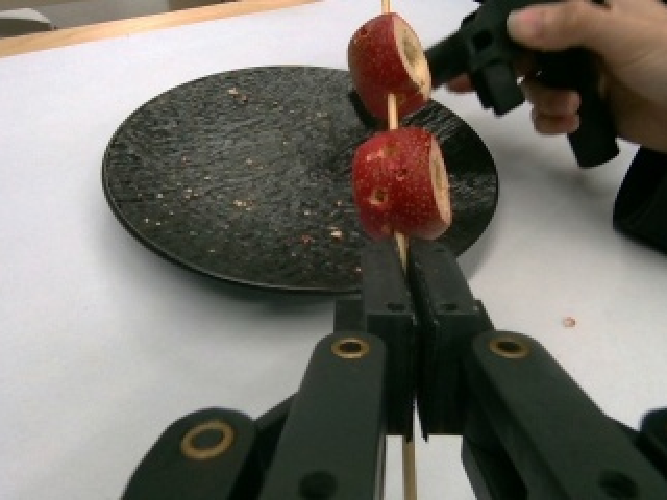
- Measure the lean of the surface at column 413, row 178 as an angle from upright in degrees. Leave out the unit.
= 47
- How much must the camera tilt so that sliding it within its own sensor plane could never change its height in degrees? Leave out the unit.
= 45
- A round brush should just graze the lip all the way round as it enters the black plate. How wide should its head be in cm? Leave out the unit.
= 19
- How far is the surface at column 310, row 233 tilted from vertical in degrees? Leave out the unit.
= 84
